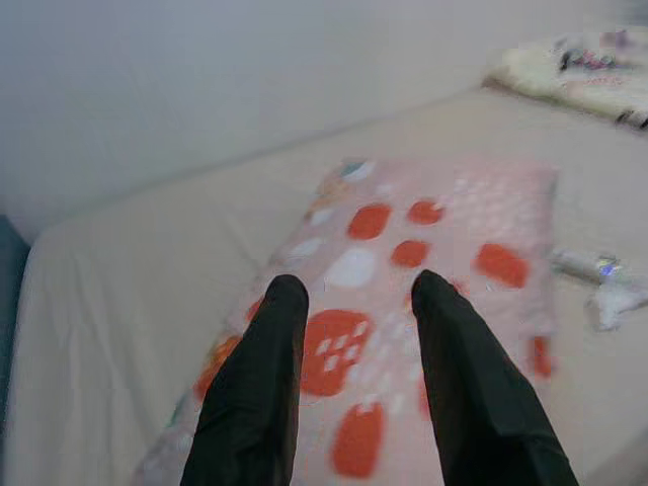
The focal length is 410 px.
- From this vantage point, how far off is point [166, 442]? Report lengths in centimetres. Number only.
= 37.4
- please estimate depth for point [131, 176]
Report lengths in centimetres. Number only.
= 88.6
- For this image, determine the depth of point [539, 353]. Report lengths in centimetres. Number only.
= 38.5
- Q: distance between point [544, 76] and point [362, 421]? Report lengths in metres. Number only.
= 1.115
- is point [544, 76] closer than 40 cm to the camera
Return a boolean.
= false
